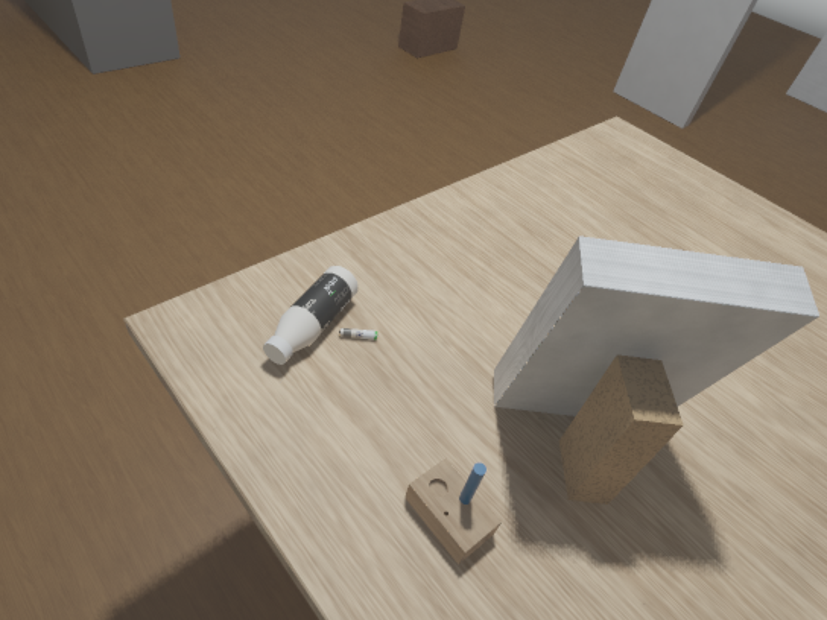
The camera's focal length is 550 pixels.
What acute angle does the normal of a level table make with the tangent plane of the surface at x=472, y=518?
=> 90°.
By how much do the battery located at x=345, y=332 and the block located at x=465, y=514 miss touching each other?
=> 17.6 cm.
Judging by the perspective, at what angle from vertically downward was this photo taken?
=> 44°.
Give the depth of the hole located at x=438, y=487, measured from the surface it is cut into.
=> 0.6 cm.
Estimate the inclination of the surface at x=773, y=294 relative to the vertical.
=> 77°.
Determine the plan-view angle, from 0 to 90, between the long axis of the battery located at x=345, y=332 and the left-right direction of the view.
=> 0°.
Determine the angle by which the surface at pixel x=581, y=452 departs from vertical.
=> 0°.
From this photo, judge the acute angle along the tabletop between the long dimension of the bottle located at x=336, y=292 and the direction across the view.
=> 63°.
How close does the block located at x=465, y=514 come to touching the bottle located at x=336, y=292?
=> 18.9 cm.
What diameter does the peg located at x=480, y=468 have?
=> 1.1 cm.
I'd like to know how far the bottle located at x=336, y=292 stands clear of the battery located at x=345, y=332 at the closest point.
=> 1.3 cm.
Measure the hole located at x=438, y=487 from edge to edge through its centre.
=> 1.8 cm.
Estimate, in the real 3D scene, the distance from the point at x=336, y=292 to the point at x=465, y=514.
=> 28.6 cm.
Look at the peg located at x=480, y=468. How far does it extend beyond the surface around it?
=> 5.9 cm.
